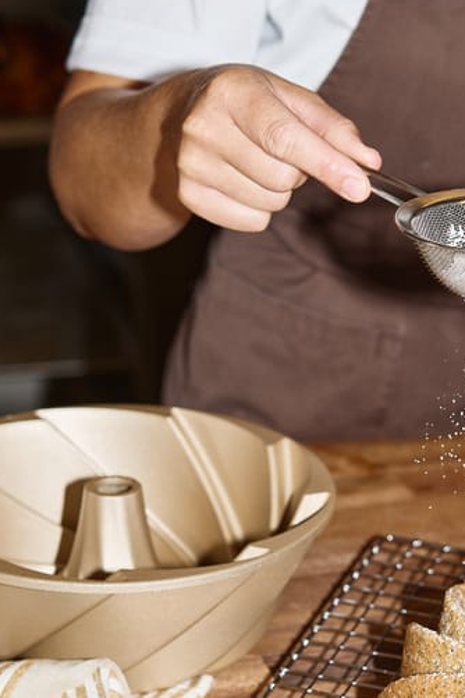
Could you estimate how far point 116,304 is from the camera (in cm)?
318

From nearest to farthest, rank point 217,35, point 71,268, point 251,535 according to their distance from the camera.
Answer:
point 251,535
point 217,35
point 71,268

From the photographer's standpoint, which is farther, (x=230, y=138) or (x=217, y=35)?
(x=217, y=35)

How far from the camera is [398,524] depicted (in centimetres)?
131

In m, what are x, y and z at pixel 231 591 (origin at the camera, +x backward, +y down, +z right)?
(-1.02, 0.15, 0.00)

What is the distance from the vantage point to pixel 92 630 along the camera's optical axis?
1.01 meters

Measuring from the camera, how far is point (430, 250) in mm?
1074

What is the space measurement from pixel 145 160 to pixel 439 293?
0.37 m

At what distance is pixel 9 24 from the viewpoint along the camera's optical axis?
3.00 metres

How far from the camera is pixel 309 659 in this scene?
108 cm

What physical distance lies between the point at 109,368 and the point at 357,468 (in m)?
1.75

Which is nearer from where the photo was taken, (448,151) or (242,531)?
(242,531)

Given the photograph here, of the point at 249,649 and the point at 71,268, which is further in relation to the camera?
the point at 71,268

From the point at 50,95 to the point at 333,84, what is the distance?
158 centimetres

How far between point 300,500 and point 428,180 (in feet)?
1.51

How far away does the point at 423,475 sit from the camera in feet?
4.56

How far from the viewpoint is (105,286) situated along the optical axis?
3.26 meters

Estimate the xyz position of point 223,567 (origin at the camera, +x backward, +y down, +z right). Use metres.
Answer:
(-1.01, 0.13, -0.01)

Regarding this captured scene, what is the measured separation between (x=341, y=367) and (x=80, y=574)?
52 cm

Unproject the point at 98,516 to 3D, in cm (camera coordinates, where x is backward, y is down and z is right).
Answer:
(-111, 11, -9)

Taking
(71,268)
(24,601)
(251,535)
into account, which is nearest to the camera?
(24,601)

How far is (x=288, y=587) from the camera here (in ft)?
3.97

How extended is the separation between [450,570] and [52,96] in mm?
1932
